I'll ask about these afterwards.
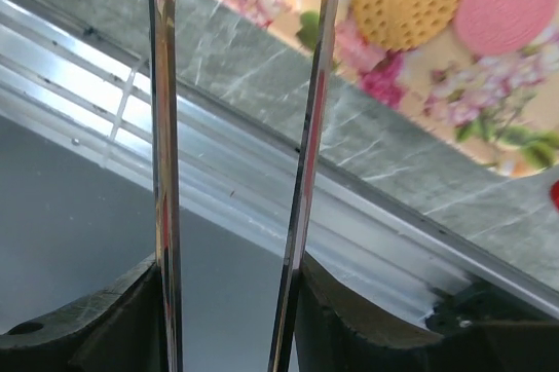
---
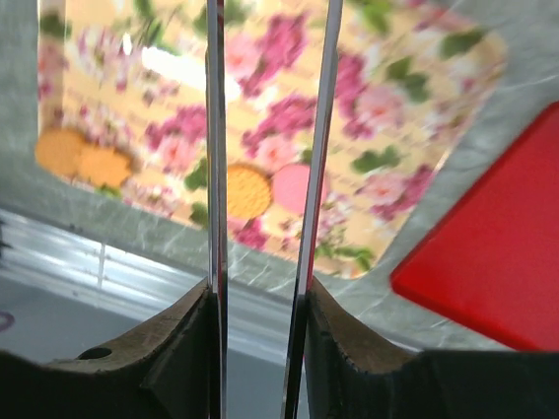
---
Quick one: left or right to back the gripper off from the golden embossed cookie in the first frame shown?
left
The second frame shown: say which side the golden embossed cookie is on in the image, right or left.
left
